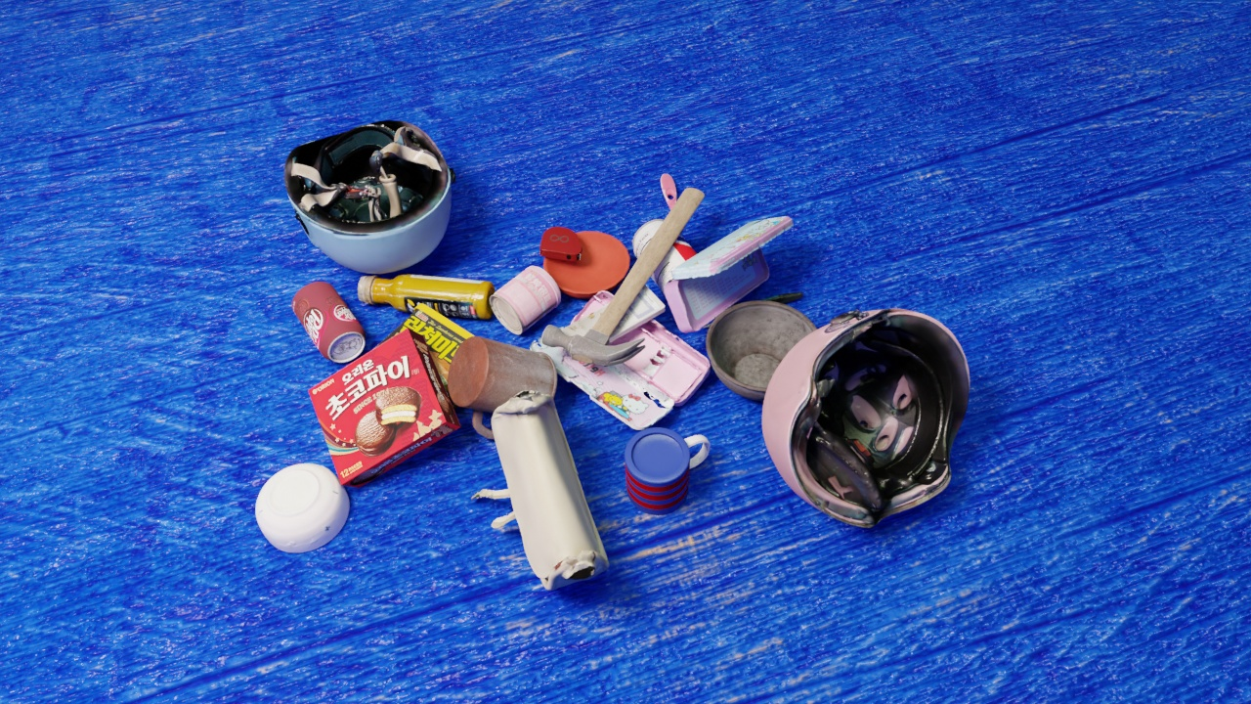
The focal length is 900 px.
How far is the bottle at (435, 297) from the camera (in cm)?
124.7
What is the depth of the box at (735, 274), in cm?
117.0
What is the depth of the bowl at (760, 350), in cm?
114.8
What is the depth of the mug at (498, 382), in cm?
110.3
